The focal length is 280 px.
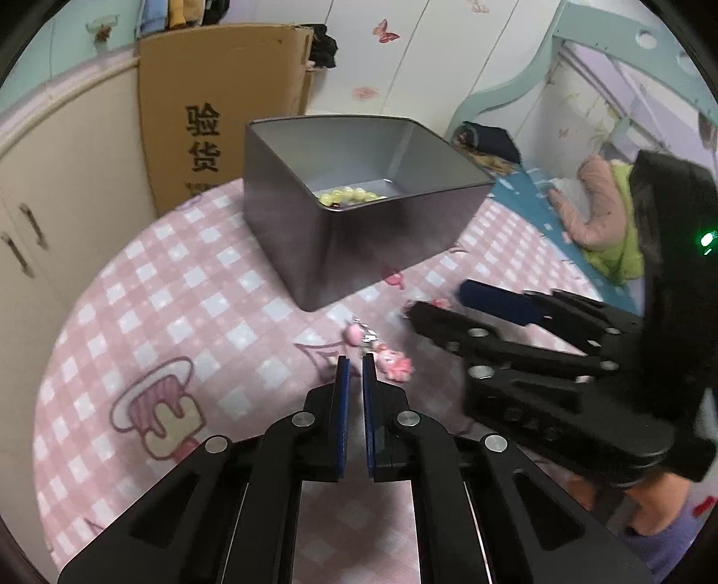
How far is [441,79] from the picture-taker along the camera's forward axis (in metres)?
1.028

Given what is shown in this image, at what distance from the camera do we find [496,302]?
0.159 meters

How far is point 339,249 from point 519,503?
10.9 centimetres

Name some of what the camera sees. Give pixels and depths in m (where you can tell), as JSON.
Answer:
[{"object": "chain", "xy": [395, 366]}, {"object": "pink checked cloth", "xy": [180, 288], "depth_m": 0.136}, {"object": "tall cardboard box", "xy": [216, 112], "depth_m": 0.543}, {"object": "yellow bead bracelet", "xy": [350, 196]}, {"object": "grey metal tin", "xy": [359, 243], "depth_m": 0.122}]

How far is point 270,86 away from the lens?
1.673ft

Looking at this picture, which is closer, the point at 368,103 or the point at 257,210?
the point at 257,210

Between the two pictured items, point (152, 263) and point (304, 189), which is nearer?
point (304, 189)

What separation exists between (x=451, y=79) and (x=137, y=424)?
1.619m

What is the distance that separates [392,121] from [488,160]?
1.252 metres

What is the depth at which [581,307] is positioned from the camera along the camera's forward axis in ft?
0.422

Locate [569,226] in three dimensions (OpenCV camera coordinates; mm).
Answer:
(1122, -378, 1085)

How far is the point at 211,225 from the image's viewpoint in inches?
6.54

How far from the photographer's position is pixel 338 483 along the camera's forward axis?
4.09 inches

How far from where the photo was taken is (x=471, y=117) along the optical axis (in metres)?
1.172

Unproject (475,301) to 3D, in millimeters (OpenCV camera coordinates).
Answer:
(81, 1, 172)

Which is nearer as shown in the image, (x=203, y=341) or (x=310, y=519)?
(x=310, y=519)

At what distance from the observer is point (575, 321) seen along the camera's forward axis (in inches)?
4.67

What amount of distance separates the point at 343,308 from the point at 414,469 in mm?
106
